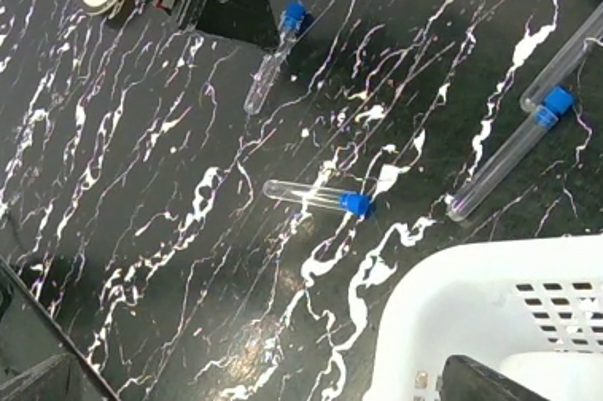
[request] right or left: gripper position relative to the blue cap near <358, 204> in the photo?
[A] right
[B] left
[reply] B
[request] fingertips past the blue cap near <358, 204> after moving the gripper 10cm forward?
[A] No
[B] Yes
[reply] A
